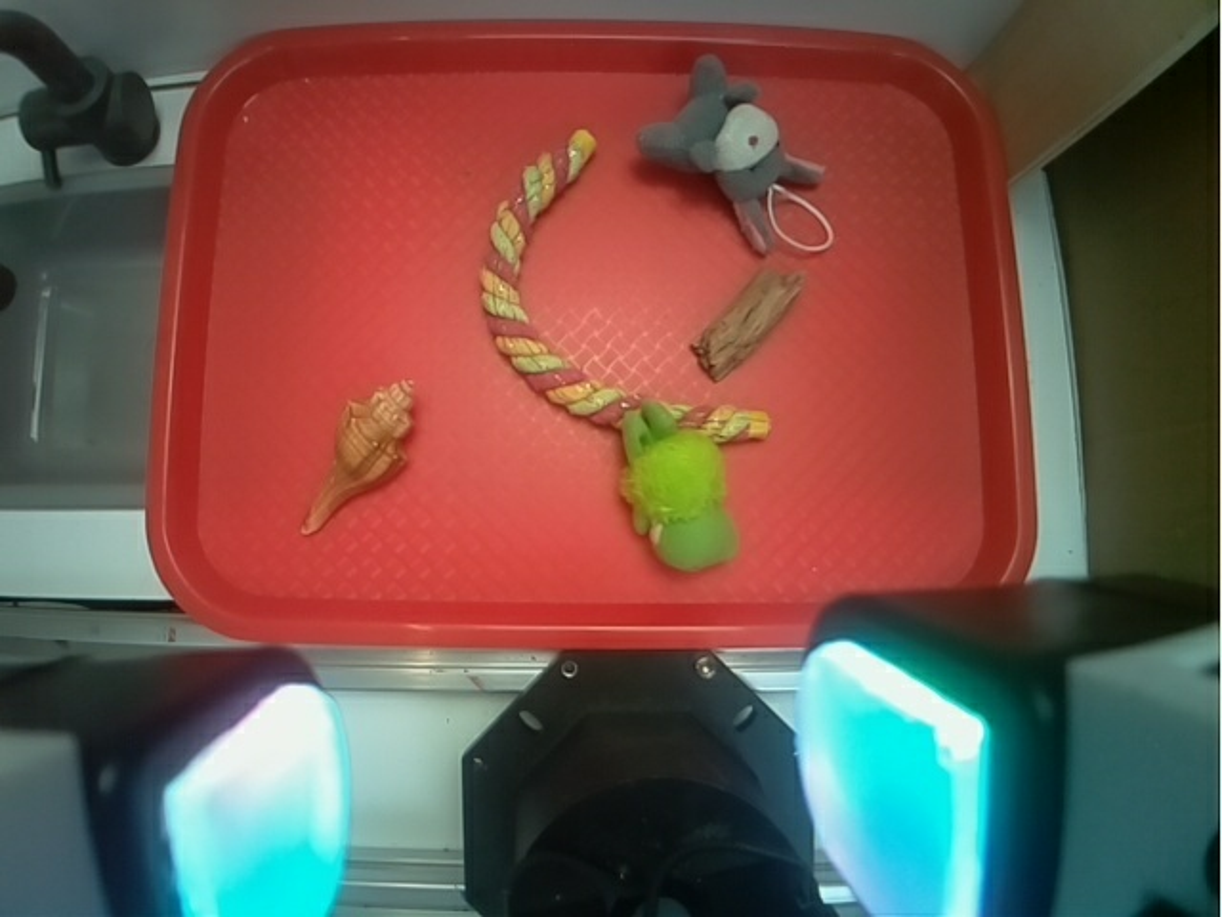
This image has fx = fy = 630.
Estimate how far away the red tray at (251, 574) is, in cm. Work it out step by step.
Actual size ≈ 40.4 cm
Opposite edges: (159, 336), (1020, 336)
Size in pixels = 1020 − 159 = 861 px
Depth = focal length × actual size / size in pixels = 630 × 40.4 / 861 = 29.6 cm
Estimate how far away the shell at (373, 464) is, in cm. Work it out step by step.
Actual size ≈ 2.6 cm
Opposite edges: (336, 451), (396, 472)
Size in pixels = √((396 − 336)² + (472 − 451)²) = 64 px
Depth = focal length × actual size / size in pixels = 630 × 2.6 / 64 = 25.6 cm
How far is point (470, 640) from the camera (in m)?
0.271
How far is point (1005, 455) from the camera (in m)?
0.292
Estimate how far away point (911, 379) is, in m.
0.303
